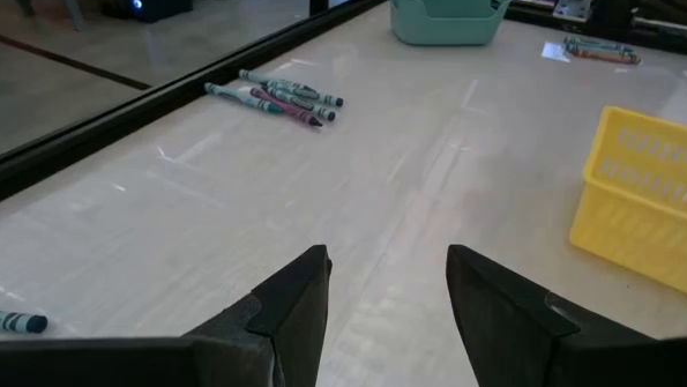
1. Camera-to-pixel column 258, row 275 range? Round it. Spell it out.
twenty-three centimetres
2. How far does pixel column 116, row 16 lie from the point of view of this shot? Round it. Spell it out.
two hundred thirty-six centimetres
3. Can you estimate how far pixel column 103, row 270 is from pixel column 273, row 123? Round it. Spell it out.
nineteen centimetres
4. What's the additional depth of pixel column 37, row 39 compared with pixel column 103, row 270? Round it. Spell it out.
one hundred seventy-eight centimetres
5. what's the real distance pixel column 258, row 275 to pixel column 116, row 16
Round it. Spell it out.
two hundred seventy-eight centimetres
